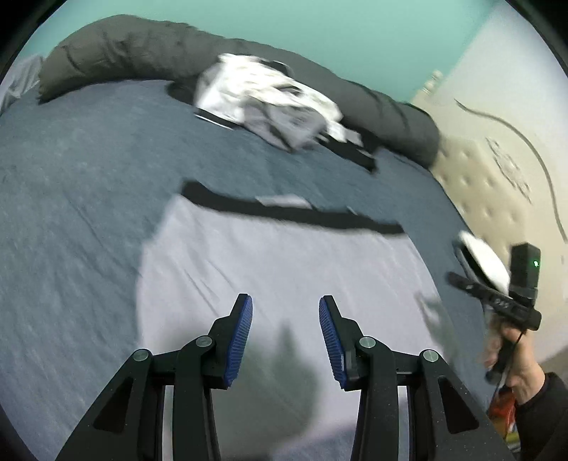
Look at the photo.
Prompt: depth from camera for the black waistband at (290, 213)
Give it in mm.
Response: 330 millimetres

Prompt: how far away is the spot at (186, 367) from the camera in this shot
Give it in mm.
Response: 61 millimetres

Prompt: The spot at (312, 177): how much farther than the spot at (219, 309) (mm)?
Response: 257 millimetres

